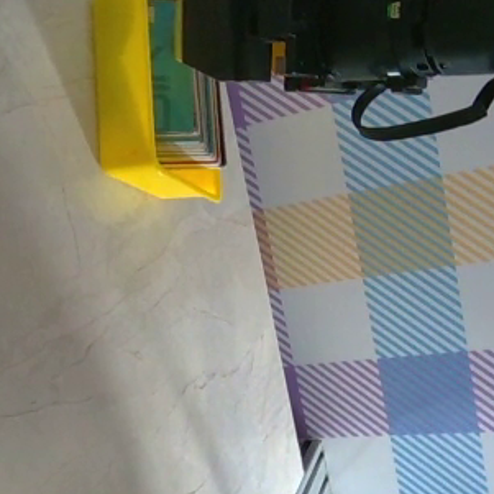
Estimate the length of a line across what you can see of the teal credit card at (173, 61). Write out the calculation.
Physical span ≈ 8.1 cm
Opposite edges: (170, 1), (177, 135)
Apparent span = √((177 - 170)² + (135 - 1)²) = 134 px
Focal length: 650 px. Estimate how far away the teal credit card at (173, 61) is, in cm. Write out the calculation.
Distance from the camera = focal length · physical span / apparent span = 650 · 8.1 / 134 = 39.3 cm
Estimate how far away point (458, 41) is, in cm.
26.8
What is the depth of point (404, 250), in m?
0.635
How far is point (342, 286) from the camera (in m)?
0.670
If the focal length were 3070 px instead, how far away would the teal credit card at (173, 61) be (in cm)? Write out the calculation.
Distance from the camera = focal length · physical span / apparent span = 3070 · 8.1 / 134 = 185.6 cm
